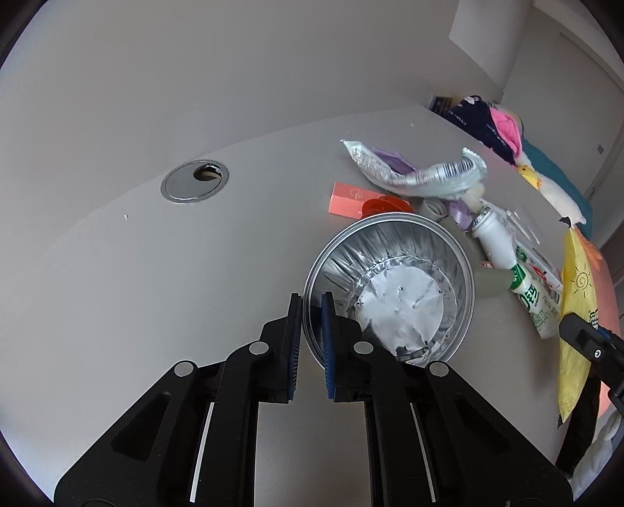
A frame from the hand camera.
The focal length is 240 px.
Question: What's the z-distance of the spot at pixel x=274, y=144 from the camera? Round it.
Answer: Approx. 25 centimeters.

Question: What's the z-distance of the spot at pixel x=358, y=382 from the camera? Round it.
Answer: Approx. 6 centimeters.

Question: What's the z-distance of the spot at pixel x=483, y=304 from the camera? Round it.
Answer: Approx. 16 centimeters.

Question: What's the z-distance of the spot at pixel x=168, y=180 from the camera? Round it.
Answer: Approx. 19 centimeters.

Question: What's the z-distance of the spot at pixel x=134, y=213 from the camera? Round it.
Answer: Approx. 16 centimeters.

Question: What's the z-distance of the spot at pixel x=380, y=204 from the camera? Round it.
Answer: Approx. 15 centimeters.

